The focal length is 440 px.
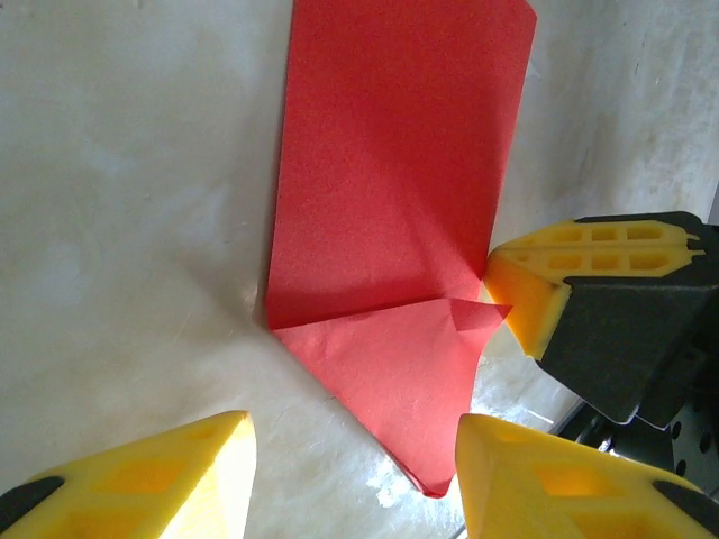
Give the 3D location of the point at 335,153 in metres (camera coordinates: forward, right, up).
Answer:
(0.109, -0.004, 0.029)

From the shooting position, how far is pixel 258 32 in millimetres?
88

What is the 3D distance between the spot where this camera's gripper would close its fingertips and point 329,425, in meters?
0.043

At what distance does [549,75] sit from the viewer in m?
0.170

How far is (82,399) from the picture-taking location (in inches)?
3.28

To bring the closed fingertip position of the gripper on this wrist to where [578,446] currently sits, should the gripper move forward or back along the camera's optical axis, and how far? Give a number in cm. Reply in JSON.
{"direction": "back", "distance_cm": 2.0}

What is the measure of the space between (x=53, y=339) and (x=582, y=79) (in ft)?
0.695

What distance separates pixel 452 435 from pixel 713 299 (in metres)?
0.108

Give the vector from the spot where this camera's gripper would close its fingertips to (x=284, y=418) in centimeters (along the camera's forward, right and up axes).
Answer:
(2.7, -1.9, -0.6)

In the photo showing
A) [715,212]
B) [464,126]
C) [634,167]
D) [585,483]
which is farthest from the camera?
[715,212]

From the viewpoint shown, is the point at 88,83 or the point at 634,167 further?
the point at 634,167

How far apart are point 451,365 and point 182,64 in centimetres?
13.6

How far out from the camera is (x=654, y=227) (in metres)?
0.152

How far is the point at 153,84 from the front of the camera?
0.254ft

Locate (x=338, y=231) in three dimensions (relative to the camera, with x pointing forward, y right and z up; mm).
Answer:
(115, -3, 11)

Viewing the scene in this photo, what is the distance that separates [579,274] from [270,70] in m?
0.111

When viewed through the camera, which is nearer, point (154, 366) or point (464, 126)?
point (154, 366)

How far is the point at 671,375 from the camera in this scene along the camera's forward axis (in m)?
0.137

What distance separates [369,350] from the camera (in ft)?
0.442

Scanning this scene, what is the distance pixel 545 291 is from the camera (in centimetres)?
14.1

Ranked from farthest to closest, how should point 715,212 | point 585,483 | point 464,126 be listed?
point 715,212 > point 464,126 > point 585,483

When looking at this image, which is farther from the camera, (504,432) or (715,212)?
(715,212)

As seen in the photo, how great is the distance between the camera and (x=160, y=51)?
77mm

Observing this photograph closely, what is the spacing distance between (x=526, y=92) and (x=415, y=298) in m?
0.088

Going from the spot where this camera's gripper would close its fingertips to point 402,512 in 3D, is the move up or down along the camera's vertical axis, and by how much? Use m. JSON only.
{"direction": "down", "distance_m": 0.065}

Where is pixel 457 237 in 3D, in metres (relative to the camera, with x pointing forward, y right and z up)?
(0.154, 0.037, 0.012)

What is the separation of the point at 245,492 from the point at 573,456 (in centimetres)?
6.1
